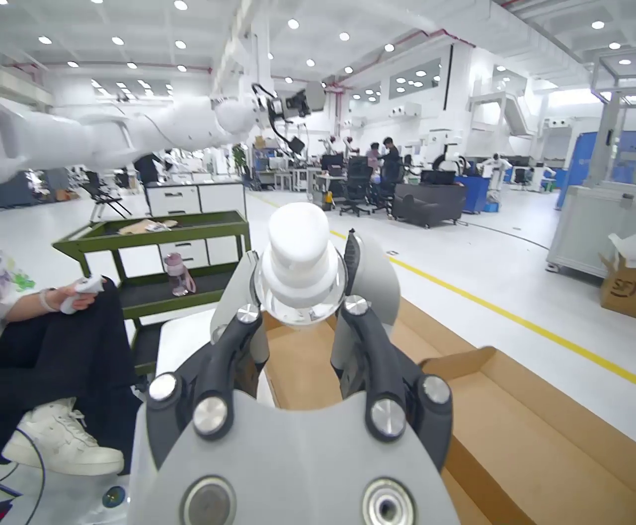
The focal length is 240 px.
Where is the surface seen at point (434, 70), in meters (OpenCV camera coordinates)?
(3.100, -4.461, 5.649)

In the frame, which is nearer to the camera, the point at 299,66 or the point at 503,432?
the point at 503,432

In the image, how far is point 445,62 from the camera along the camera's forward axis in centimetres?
522.9

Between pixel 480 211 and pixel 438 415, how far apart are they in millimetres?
5043

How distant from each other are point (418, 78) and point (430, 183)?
4.316 metres

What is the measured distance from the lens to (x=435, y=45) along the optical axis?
5115 mm

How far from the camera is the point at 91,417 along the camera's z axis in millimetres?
522

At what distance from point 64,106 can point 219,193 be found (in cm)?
705.1

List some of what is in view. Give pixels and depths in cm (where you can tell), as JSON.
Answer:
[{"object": "big corrugated cardboard box", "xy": [496, 412], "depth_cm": 37.0}, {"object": "smooth white plastic bottle", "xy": [298, 234]}]

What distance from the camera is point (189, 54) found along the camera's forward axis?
220.30 inches

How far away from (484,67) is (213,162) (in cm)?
666.6

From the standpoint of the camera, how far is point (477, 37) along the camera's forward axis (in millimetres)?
3925

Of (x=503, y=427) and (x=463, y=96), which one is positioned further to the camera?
(x=463, y=96)

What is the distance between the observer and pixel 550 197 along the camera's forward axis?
478.4 cm

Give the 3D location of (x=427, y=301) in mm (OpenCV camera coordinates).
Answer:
(864, 385, 1728)

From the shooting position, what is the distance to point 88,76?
5362 mm

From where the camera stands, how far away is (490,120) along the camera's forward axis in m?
5.241

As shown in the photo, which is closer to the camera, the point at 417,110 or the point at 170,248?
the point at 170,248
